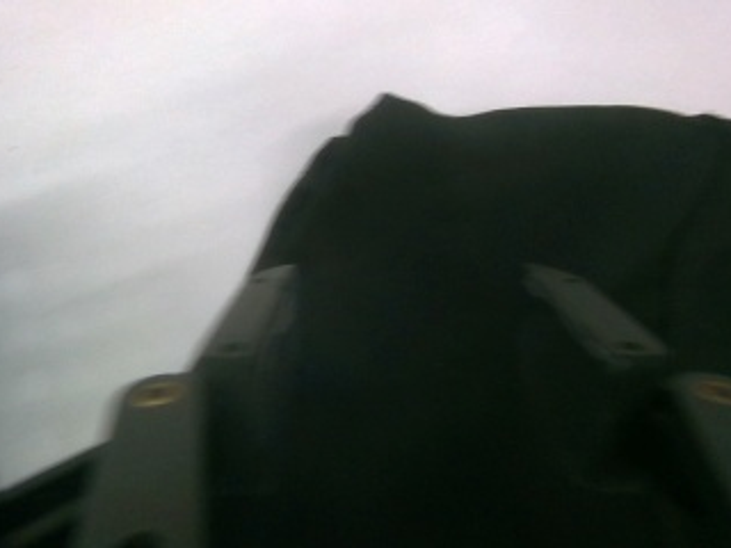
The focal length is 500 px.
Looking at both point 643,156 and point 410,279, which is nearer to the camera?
point 410,279

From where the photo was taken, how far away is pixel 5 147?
0.150 metres

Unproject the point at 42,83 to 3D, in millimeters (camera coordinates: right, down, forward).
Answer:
(-106, -62, 160)

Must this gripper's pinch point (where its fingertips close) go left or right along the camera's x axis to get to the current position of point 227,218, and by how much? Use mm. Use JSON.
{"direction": "left", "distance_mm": 51}

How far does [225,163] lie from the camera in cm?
15.8

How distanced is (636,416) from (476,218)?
0.238ft

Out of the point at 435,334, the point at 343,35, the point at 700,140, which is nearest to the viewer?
the point at 435,334

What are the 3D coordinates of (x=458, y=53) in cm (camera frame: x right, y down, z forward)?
(3.5, -8.4, 18.9)

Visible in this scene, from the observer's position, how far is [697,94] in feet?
0.650

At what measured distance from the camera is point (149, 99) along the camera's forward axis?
16.3 cm

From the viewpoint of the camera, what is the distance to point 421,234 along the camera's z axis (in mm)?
129

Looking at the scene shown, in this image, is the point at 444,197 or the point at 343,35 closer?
the point at 444,197

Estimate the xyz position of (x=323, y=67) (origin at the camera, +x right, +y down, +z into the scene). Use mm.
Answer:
(-15, -74, 178)

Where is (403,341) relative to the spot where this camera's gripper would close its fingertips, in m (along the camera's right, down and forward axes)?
(0.000, 0.007, -0.003)

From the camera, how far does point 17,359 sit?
127 millimetres

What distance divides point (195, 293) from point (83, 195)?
4.7 cm

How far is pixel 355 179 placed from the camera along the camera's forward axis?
5.31 inches

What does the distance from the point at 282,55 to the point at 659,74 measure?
0.493ft

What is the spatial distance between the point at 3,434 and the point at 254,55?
139 mm

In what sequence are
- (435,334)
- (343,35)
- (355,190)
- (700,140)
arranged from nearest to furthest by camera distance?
(435,334) → (355,190) → (700,140) → (343,35)

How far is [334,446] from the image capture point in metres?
0.099

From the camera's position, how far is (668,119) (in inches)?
6.34

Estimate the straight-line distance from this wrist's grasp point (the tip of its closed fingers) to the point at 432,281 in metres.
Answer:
0.012

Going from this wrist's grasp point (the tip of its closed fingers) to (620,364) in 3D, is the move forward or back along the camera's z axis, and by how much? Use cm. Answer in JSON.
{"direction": "back", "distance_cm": 4.6}

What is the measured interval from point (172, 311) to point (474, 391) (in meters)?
0.084

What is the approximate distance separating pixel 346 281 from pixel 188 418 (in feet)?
0.211

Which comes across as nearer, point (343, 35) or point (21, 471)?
point (21, 471)
